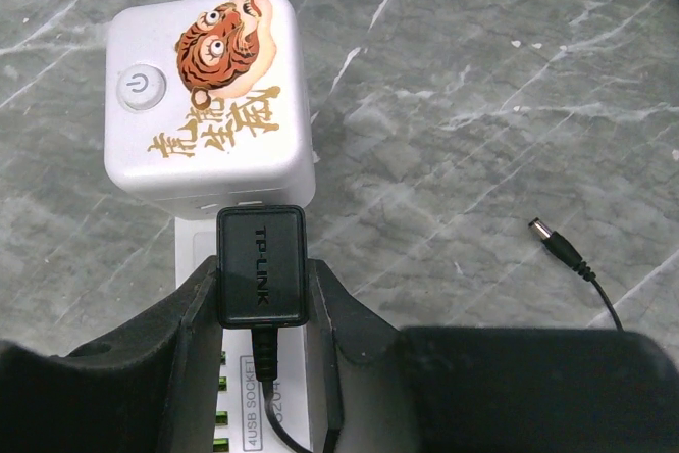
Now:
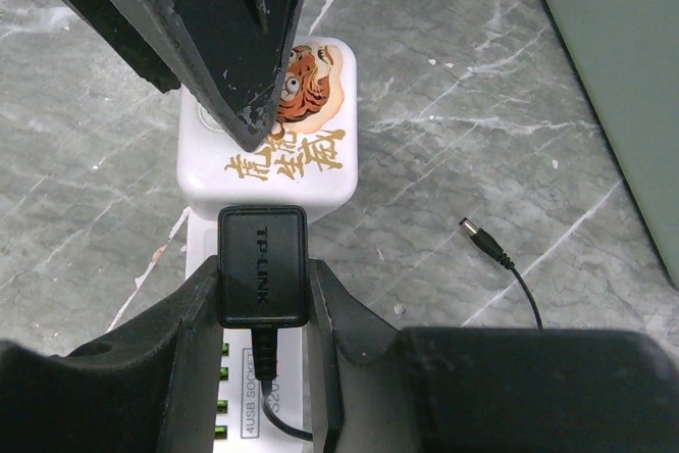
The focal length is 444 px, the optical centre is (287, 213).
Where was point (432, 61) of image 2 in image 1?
[516, 43]
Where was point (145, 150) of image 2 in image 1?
hidden
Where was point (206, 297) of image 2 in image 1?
on the gripper
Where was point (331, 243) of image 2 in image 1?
[402, 256]
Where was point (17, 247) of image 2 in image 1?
[82, 267]
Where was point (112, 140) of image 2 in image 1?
hidden
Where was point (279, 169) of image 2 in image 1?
moved
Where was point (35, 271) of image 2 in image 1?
[99, 291]
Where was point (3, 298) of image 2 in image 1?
[71, 318]
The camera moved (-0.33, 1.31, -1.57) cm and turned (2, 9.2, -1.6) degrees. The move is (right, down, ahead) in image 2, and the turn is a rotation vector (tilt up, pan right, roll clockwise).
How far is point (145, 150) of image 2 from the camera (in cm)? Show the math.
In image 1: hidden, so can't triangulate
Depth ≈ 22.0 cm
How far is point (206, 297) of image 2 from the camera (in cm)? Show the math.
In image 1: it moves with the camera, so can't triangulate
Depth ≈ 10.6 cm
